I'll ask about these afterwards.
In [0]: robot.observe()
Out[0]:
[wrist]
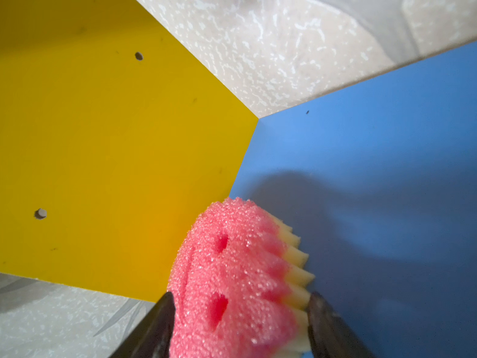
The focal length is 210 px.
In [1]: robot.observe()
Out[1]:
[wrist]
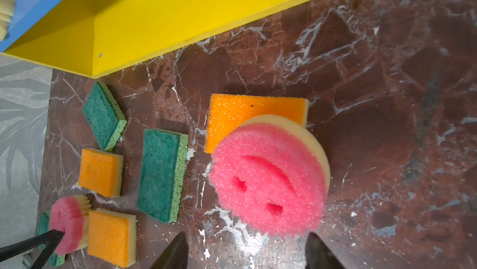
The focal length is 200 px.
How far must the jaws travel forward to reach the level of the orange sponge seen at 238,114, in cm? around 14.4 cm
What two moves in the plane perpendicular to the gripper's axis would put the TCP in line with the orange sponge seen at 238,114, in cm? left 0.4 cm, then up 0.2 cm
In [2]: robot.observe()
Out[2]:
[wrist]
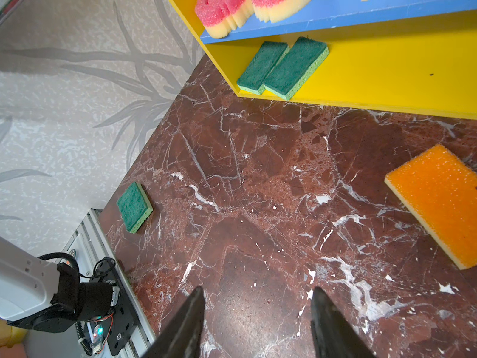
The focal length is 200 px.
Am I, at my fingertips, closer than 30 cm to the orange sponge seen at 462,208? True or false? true
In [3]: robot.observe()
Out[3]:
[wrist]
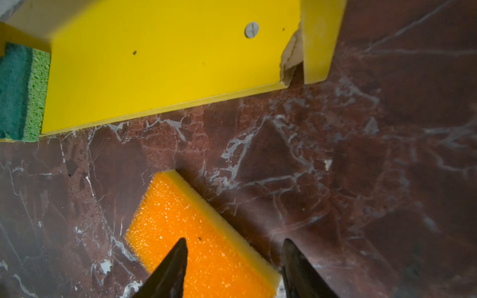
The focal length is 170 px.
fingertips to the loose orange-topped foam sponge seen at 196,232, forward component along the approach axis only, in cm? around 2.0 cm
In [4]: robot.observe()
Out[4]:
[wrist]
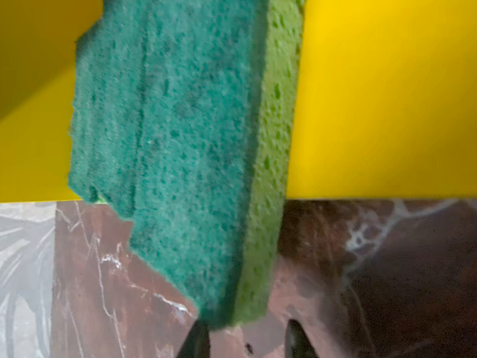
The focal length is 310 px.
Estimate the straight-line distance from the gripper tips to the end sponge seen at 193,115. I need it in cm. around 6.5 cm
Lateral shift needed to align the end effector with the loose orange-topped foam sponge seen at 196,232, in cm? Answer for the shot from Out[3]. left 2.4 cm
